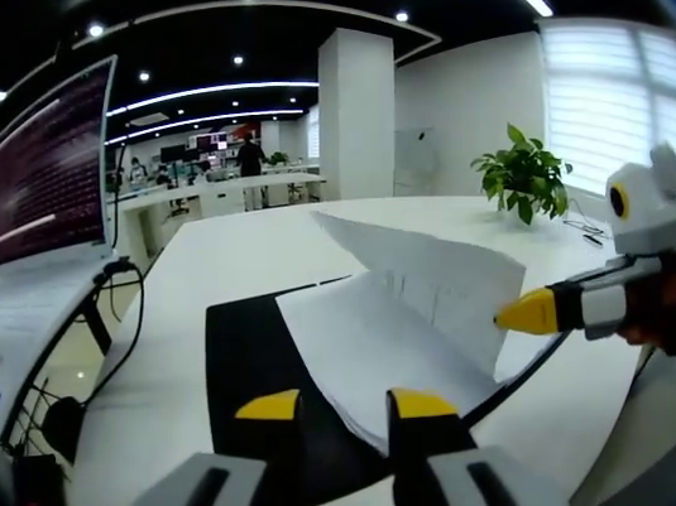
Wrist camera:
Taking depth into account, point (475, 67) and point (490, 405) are 11 feet apart.
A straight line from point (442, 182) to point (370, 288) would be 11 feet long.
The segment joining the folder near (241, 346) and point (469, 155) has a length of 10 feet.
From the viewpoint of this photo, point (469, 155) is 9 feet away.
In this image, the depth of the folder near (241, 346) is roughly 1 foot.
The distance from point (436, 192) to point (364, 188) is 3 feet.
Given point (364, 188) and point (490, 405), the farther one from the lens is point (364, 188).
